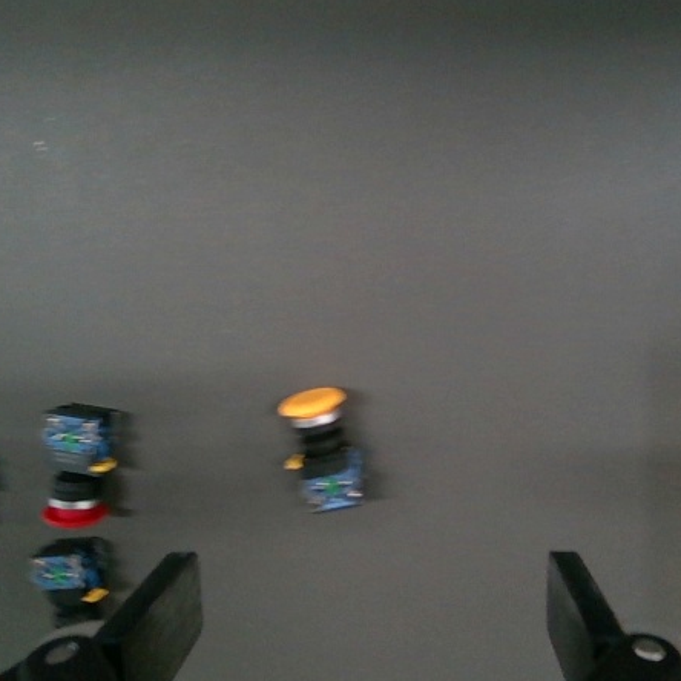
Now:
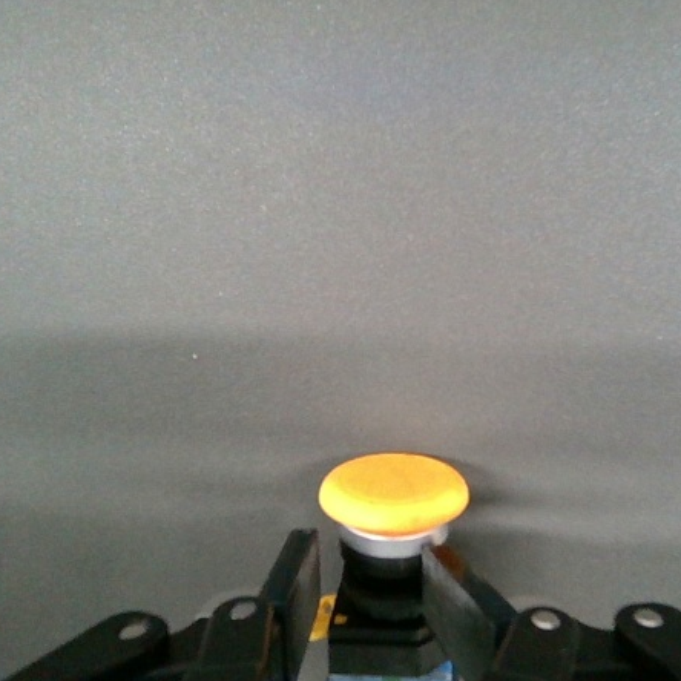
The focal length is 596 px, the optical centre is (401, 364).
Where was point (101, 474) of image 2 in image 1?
[183, 390]
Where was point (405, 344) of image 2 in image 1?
[315, 319]
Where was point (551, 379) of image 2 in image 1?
[378, 329]
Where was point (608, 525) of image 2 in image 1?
[410, 391]
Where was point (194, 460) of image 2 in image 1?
[225, 379]
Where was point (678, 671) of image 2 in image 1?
on the gripper
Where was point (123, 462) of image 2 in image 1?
[193, 383]
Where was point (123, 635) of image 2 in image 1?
on the gripper
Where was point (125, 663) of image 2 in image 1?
on the gripper
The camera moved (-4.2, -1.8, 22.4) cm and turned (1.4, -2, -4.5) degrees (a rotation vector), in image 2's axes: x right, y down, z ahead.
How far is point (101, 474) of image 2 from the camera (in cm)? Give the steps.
Same point in image 1: (183, 390)
Lens distortion: small
Corrected for the turn = (183, 390) rotated by (-1.4, 2, 4.5) degrees = (204, 388)
Parallax in x = 204 − 101 = 103 px
Pixels from centre = 204 − 401 = -197 px
Depth = (focal length × move right − pixels from centre × move ahead) / parallax = (596 × (-4.2) − (-197) × 22.4) / 103 = (-2503.2 − (-4412.8)) / 103 = 1909.6 / 103 = 18.5 cm
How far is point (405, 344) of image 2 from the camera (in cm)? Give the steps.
Same point in image 1: (315, 319)
Lens distortion: small
Corrected for the turn = (315, 319) rotated by (-1.4, 2, 4.5) degrees = (339, 328)
Parallax in x = 339 − 405 = -66 px
Pixels from centre = 339 − 401 = -62 px
Depth = (focal length × move right − pixels from centre × move ahead) / parallax = (596 × (-4.2) − (-62) × 22.4) / (-66) = (-2503.2 − (-1388.8)) / (-66) = -1114.4 / (-66) = 16.9 cm
